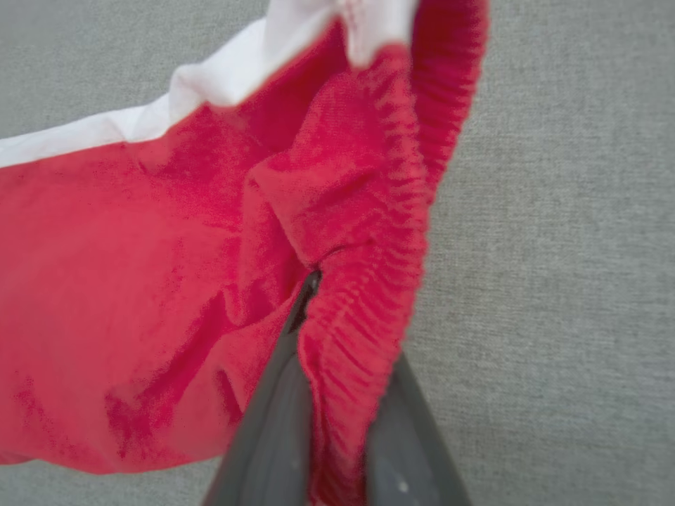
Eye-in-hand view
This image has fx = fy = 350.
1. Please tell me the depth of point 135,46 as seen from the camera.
The camera is 8.1in from point 135,46.
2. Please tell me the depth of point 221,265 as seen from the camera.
The camera is 5.6in from point 221,265.
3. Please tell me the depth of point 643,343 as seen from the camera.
The camera is 4.6in from point 643,343.
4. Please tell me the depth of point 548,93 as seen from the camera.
The camera is 5.6in from point 548,93.
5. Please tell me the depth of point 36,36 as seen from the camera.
The camera is 9.4in from point 36,36.
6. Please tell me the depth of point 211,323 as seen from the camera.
The camera is 5.5in from point 211,323.
